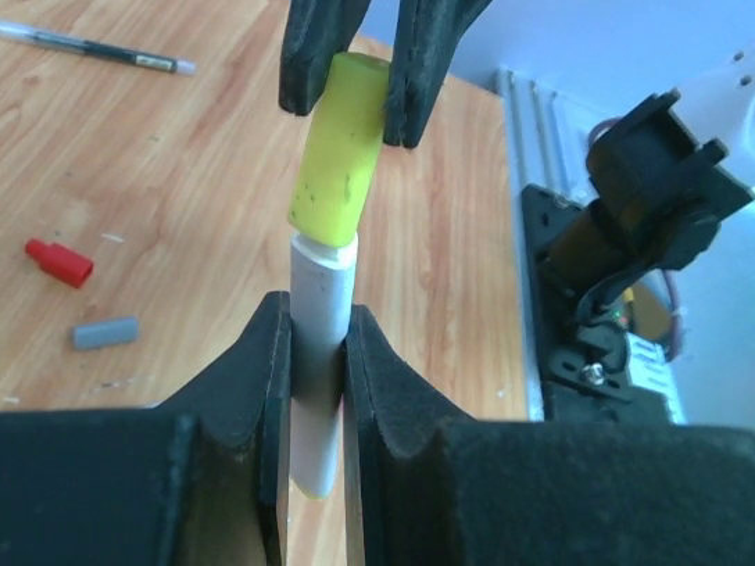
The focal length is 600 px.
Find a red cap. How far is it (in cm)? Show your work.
Pixel: (63, 264)
Opposite edges: (27, 246), (88, 276)
Size in the image = √((88 − 27)² + (276 − 246)²) = 68 px
Physical size ≈ 3.5 cm
Depth = focal length × physical size / size in the image = 600 × 3.5 / 68 = 30.9 cm
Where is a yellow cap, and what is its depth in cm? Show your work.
Pixel: (346, 136)
Opposite edges: (319, 242), (365, 56)
Size in the image = √((365 − 319)² + (242 − 56)²) = 192 px
Physical size ≈ 3.0 cm
Depth = focal length × physical size / size in the image = 600 × 3.0 / 192 = 9.4 cm
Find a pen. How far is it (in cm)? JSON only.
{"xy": [10, 31], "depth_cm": 40.8}
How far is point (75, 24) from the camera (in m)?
0.448
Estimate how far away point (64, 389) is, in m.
0.275
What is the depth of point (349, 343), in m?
0.111
